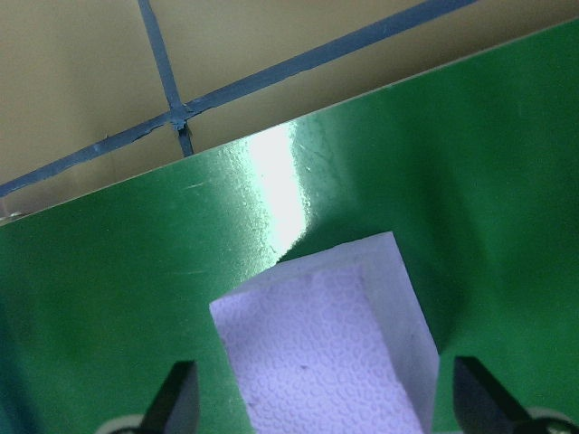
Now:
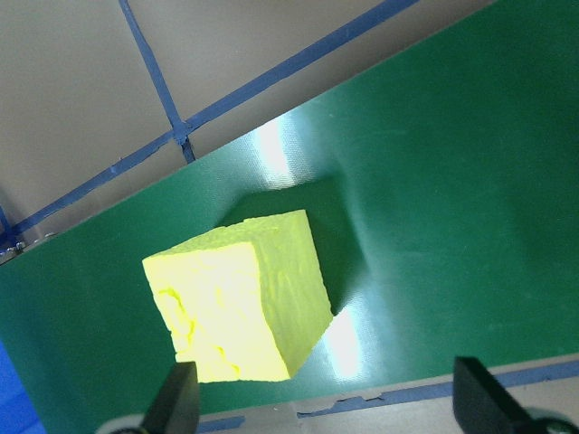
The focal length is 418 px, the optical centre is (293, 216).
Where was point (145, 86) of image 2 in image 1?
[144, 58]
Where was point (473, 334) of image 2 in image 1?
hidden
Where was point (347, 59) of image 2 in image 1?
[382, 58]
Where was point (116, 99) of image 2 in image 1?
[109, 68]
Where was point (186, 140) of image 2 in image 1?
[185, 126]
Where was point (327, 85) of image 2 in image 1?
[354, 84]
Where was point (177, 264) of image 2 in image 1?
moved
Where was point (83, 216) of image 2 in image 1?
[57, 195]
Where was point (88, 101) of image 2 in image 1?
[76, 67]
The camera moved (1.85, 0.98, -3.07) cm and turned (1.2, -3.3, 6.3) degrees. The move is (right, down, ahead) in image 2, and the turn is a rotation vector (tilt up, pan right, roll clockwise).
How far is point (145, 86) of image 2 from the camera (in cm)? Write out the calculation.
Match in image 1: (144, 58)
Lens distortion: small
With the camera's turn undone = (144, 58) rotated by (-1.2, 3.3, -6.3) degrees = (156, 86)
Disparity in x = 156 − 145 = 11 px
Pixels from centre = 156 − 293 = -137 px
Depth = (focal length × move right − pixels from centre × move ahead) ÷ disparity = (418 × 1.85 − (-137) × (-3.07)) ÷ 11 = (773.3 − 420.59) ÷ 11 = 352.71 ÷ 11 = 32.1 cm
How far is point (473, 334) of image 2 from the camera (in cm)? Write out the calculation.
Match in image 1: hidden, so can't triangulate
Estimated depth ≈ 20.1 cm
